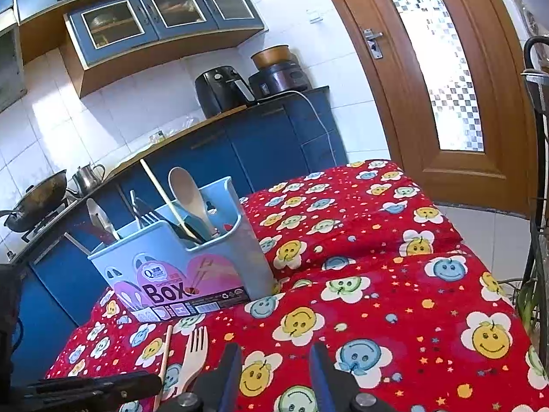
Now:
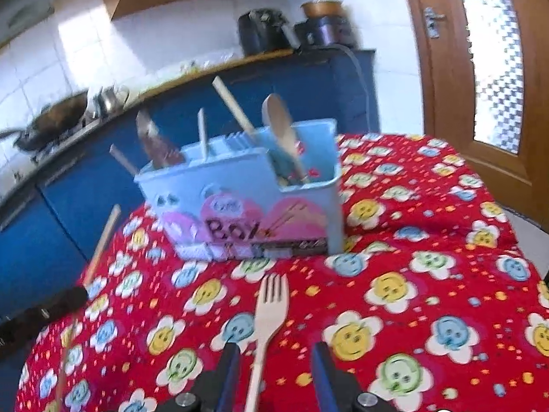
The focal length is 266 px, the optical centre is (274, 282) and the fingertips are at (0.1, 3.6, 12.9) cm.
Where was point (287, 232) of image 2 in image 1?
[207, 287]
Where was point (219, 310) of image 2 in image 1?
[159, 362]
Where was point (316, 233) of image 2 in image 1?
[231, 283]
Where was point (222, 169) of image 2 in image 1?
[141, 241]
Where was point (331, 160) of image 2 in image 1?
[234, 214]
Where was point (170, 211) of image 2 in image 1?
[118, 282]
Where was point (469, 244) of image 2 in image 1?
[397, 258]
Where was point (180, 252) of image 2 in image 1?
[137, 316]
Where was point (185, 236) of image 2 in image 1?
[134, 302]
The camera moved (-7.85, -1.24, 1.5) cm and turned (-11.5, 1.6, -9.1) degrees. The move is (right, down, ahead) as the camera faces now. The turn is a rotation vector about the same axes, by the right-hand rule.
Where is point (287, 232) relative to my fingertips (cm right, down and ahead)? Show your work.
In image 1: (207, 287)
Lens distortion: small
Corrected for the turn = (207, 287) rotated by (11.5, -1.6, 9.1) degrees = (202, 221)
Parallax in x = 202 − 287 = -85 px
Pixels from centre = 202 − 274 = -72 px
Depth = (focal length × move right − pixels from centre × move ahead) / parallax = (266 × (-7.85) − (-72) × 1.5) / (-85) = (-2088.1 − (-108)) / (-85) = -1980.1 / (-85) = 23.3 cm
Right of the camera = (x − centre x) × depth / focal length = (287 − 274) × 23.3 / 266 = 1.1 cm
Down from the camera = (y − centre y) × depth / focal length = (232 − 282) × 23.3 / 266 = -4.4 cm
Offset = (right, down, depth) − fingertips = (1.1, -4.4, 23.3) − (0.1, 3.6, 12.9) = (1.0, -8.0, 10.4) cm
Would closing now pinch that exact spot? no
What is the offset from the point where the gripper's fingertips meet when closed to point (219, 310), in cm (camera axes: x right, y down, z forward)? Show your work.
In image 1: (159, 362)
Lens distortion: too large to triangulate
Depth ≈ 22.4 cm
Right of the camera = (x − centre x) × depth / focal length = (219 − 274) × 22.4 / 266 = -4.6 cm
Down from the camera = (y − centre y) × depth / focal length = (310 − 282) × 22.4 / 266 = 2.4 cm
Offset = (right, down, depth) − fingertips = (-4.6, 2.4, 22.4) − (0.1, 3.6, 12.9) = (-4.7, -1.2, 9.5) cm
Would closing now pinch that exact spot? no
